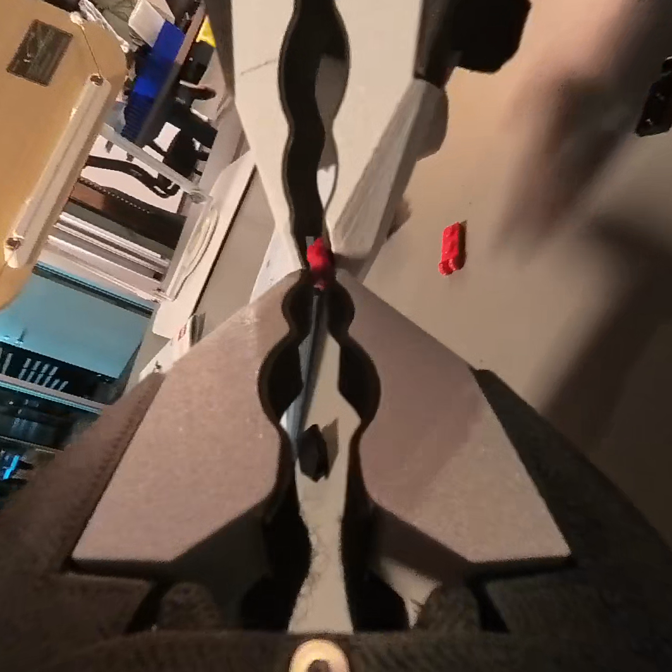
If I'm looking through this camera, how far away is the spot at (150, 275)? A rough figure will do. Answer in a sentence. Along the camera's viewing axis, the spot at (150, 275) is 492 centimetres out.
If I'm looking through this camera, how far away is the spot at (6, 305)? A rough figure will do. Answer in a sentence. Along the camera's viewing axis, the spot at (6, 305) is 46 centimetres out.
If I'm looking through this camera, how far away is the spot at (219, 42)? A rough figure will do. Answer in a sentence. Along the camera's viewing axis, the spot at (219, 42) is 15 centimetres out.
